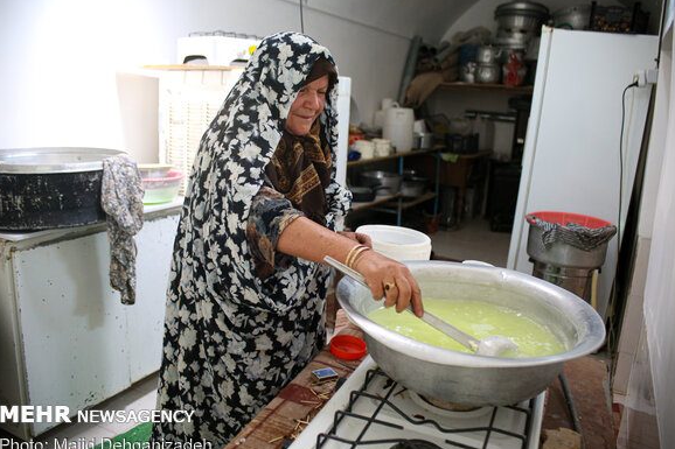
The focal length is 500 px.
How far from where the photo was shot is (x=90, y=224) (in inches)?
90.7

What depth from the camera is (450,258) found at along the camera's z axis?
5.63 meters

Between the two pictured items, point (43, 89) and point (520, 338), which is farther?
point (43, 89)

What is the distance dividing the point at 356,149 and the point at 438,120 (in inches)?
125

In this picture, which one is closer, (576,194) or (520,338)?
(520,338)

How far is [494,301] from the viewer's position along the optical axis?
1248 millimetres

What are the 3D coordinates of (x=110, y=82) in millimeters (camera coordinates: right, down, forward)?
(-1326, -831, 2955)

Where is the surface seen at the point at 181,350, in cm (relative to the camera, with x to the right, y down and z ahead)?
(-46, 37, 149)

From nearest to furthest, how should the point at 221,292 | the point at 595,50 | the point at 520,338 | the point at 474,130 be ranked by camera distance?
the point at 520,338
the point at 221,292
the point at 595,50
the point at 474,130

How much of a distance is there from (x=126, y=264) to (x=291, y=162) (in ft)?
4.31

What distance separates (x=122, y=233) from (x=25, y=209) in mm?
401

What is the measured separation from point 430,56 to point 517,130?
164 cm

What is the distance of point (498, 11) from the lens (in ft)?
21.5

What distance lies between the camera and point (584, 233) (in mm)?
3189

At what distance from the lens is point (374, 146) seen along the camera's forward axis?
5121 millimetres

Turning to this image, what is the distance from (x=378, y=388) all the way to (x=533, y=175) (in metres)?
3.20

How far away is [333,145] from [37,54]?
1.92 meters

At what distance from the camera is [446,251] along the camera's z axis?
5.92 m

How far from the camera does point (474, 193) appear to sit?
7.45 meters

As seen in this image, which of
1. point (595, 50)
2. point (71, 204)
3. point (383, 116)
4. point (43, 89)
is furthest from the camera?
point (383, 116)

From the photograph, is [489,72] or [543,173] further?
[489,72]

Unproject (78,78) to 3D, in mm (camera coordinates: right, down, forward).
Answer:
(-1426, -805, 2791)

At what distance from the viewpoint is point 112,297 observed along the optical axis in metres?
2.52
